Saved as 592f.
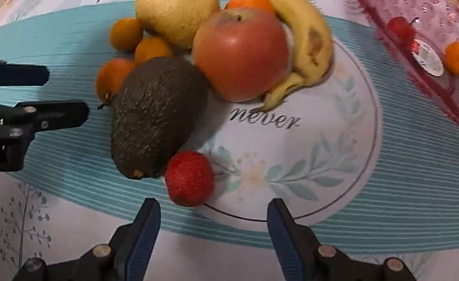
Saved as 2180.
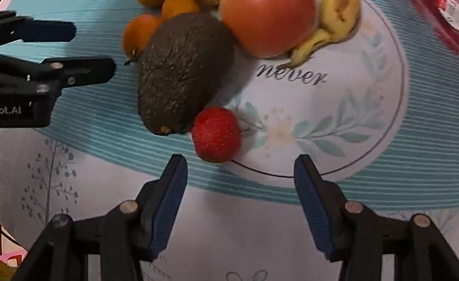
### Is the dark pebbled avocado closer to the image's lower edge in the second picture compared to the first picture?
no

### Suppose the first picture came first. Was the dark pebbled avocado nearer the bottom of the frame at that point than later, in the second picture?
yes

